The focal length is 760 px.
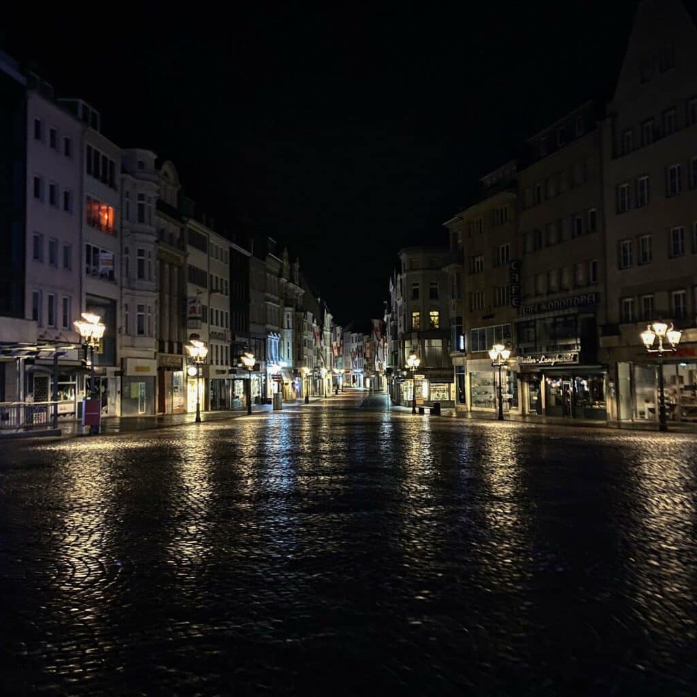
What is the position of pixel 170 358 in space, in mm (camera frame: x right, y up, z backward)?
(-13671, -758, -58344)

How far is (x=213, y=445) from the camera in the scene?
1049 inches

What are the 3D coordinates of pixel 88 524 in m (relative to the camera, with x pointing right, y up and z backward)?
(-3.98, -2.69, -11.63)

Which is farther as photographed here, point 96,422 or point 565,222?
point 565,222

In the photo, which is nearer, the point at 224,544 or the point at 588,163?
the point at 224,544

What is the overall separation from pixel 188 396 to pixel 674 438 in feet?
140

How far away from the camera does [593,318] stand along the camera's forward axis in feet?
147

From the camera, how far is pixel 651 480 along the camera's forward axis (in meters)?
16.3

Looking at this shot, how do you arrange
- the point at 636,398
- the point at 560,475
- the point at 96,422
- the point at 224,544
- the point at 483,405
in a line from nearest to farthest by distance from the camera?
the point at 224,544 → the point at 560,475 → the point at 96,422 → the point at 636,398 → the point at 483,405

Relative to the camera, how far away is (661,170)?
39.1 metres

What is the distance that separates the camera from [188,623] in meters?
6.82

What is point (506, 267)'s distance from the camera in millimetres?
55375

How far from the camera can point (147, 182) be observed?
53.7 metres

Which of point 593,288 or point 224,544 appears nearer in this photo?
point 224,544

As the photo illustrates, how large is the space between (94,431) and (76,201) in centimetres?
1851

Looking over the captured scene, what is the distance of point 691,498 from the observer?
13.7m

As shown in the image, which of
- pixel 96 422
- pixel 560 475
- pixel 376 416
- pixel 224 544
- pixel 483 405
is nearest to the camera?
pixel 224 544

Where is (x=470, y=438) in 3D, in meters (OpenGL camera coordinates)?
(4.70, -3.44, -29.20)

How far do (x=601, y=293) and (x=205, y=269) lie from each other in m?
37.6

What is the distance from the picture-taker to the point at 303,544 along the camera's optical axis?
10.2 meters

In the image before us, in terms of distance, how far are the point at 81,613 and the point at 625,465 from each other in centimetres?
1528

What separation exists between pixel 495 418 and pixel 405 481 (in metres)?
30.6

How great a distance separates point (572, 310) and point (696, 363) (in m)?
9.92
